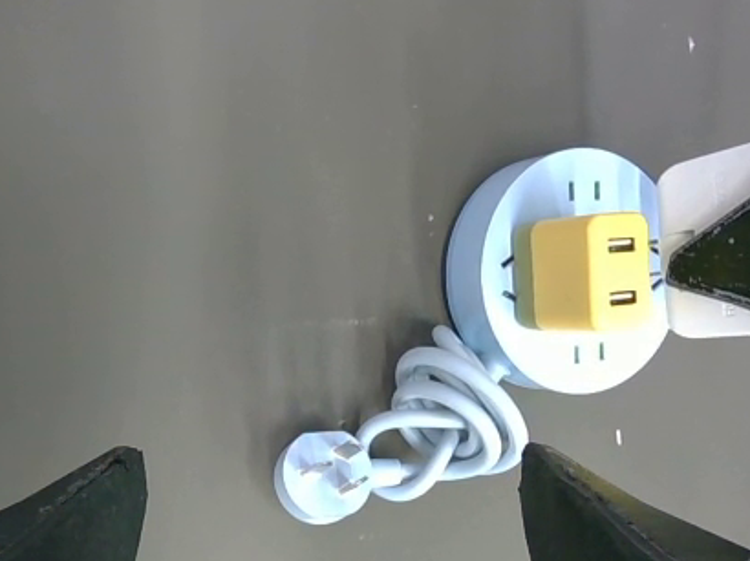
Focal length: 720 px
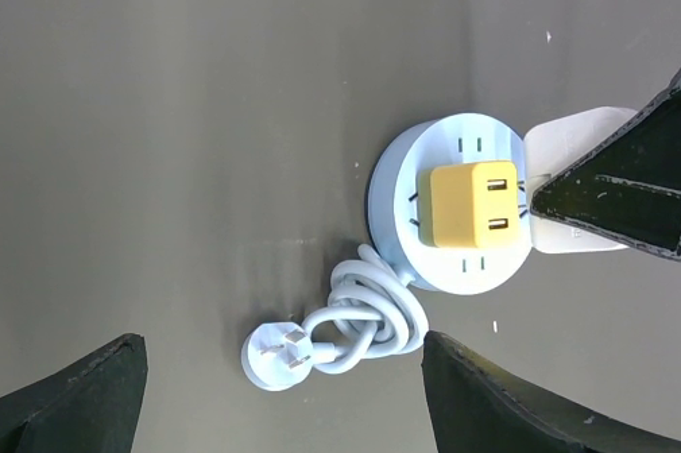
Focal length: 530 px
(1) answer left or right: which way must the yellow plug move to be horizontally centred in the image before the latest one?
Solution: Left.
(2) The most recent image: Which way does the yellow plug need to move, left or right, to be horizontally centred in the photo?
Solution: Left.
